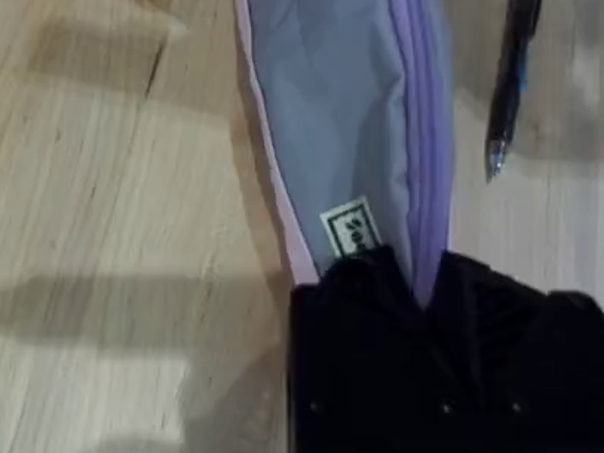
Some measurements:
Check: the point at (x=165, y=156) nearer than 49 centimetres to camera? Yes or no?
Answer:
Yes
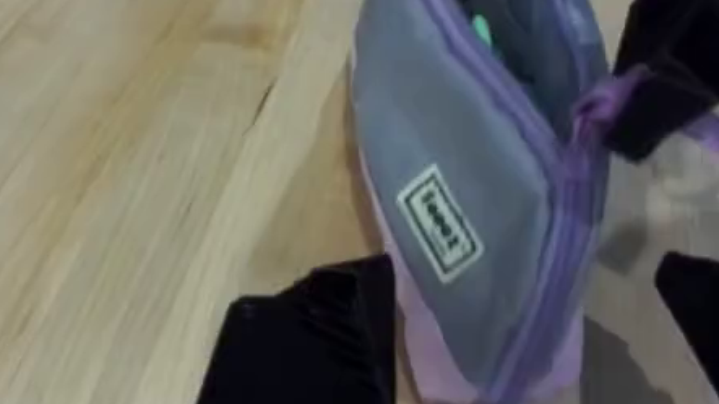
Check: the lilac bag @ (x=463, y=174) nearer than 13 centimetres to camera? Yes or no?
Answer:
No
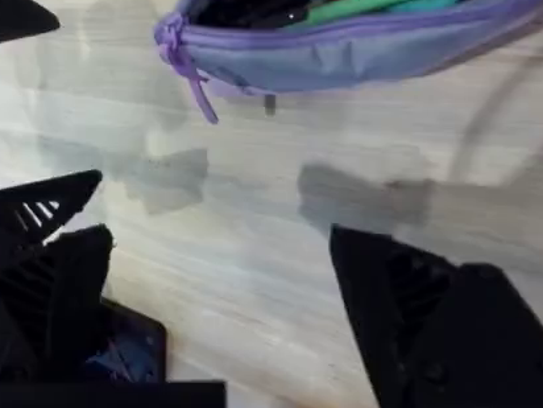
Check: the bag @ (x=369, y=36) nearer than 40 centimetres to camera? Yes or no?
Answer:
Yes
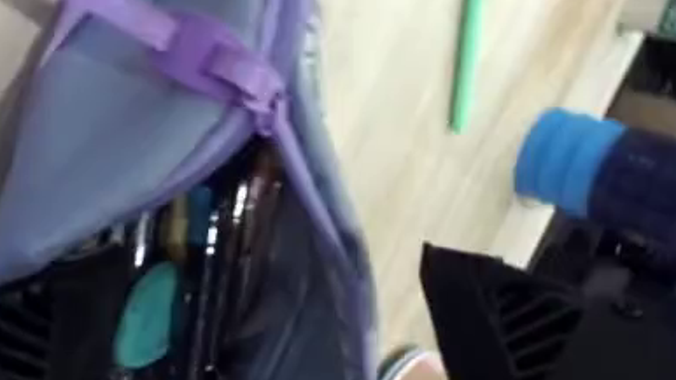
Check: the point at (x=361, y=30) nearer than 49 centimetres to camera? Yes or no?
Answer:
Yes
